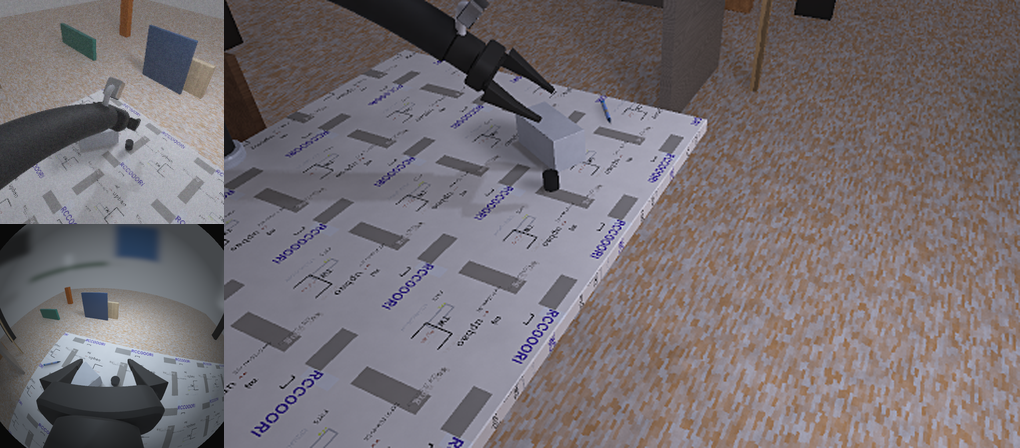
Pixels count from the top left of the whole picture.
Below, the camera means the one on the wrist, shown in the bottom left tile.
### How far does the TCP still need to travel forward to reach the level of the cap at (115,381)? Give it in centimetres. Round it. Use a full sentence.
The approach depth from the fingertips to the cap at (115,381) is about 7 centimetres.

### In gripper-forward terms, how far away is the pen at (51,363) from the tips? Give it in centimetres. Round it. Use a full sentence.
The approach depth from the fingertips to the pen at (51,363) is about 13 centimetres.

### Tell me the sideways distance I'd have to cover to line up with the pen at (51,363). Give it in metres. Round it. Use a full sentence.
The left/right displacement of the pen at (51,363) relative to the tool tip is 0.24 metres to the left.

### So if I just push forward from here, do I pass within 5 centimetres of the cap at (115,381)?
no

